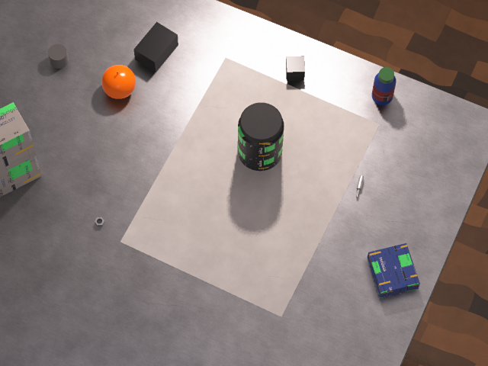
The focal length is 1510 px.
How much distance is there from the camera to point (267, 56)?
9.973ft

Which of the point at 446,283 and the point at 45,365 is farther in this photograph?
the point at 446,283

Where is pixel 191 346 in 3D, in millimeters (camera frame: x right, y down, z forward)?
(-96, 301, 2784)

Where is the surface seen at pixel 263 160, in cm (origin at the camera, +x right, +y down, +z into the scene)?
(3.7, -4.3, 288.4)

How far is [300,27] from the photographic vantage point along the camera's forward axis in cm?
405.1

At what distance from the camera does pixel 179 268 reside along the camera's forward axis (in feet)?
9.34

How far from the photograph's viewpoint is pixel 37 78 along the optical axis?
301.4cm

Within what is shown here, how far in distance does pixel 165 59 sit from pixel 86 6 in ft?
0.68

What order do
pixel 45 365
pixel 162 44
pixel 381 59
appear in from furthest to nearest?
pixel 381 59 > pixel 162 44 > pixel 45 365

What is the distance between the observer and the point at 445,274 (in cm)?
375.9

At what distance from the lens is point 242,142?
2.85 metres

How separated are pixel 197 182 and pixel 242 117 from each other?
0.17m

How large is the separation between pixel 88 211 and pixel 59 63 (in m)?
0.32

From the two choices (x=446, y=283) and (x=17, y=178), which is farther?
(x=446, y=283)

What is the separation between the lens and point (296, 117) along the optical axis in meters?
2.98

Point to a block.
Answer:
[155,46]

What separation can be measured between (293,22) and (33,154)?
138.8 cm

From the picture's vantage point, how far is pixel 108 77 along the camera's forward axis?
9.679 feet
